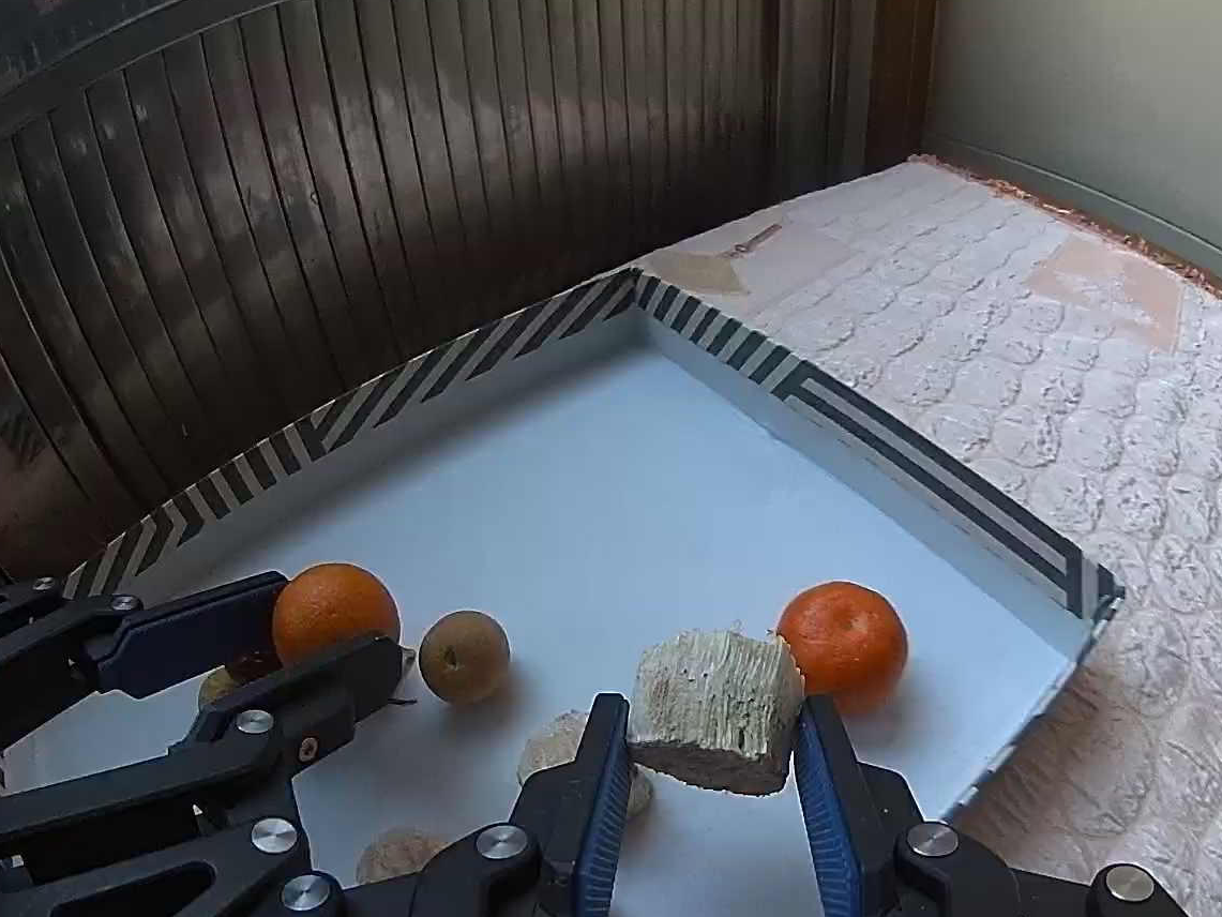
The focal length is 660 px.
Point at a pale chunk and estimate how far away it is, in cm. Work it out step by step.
Position in the image: (717, 698)
Edges: (633, 696), (795, 720)
Span in pixels = √((795 − 633)² + (720 − 696)²) = 164 px
Physical span ≈ 2.8 cm
Distance from the camera = focal length × physical span / span in pixels = 660 × 2.8 / 164 = 11.3 cm
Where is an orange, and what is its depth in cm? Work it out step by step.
Position in the image: (847, 641)
Edges: (818, 585), (877, 705)
Span in pixels = √((877 − 818)² + (705 − 585)²) = 134 px
Physical span ≈ 3.3 cm
Distance from the camera = focal length × physical span / span in pixels = 660 × 3.3 / 134 = 16.3 cm
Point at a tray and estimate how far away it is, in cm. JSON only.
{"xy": [609, 471], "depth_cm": 23.0}
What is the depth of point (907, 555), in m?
0.204
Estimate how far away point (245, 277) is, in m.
0.277
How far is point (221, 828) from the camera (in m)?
0.073
